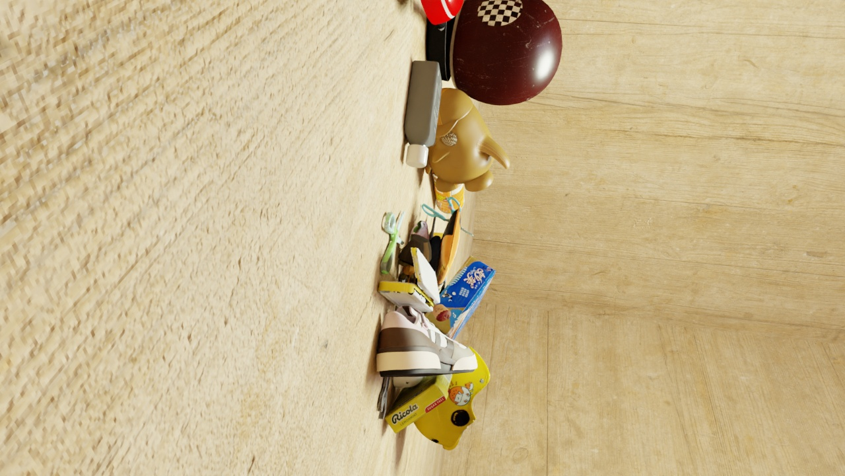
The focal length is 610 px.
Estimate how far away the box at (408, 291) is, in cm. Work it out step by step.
Edges: (421, 252), (381, 295)
Physical size ≈ 10.0 cm
Size in the image = √((421 - 381)² + (295 - 252)²) = 59 px
Distance from the camera = focal length × physical size / size in the image = 610 × 10.0 / 59 = 103.4 cm
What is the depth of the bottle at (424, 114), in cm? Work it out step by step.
Edges: (428, 60), (415, 167)
Physical size ≈ 18.7 cm
Size in the image = √((428 - 415)² + (167 - 60)²) = 108 px
Distance from the camera = focal length × physical size / size in the image = 610 × 18.7 / 108 = 105.6 cm
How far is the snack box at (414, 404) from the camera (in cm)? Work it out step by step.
Edges: (386, 421), (451, 376)
Physical size ≈ 15.7 cm
Size in the image = √((451 - 386)² + (421 - 376)²) = 79 px
Distance from the camera = focal length × physical size / size in the image = 610 × 15.7 / 79 = 121.2 cm
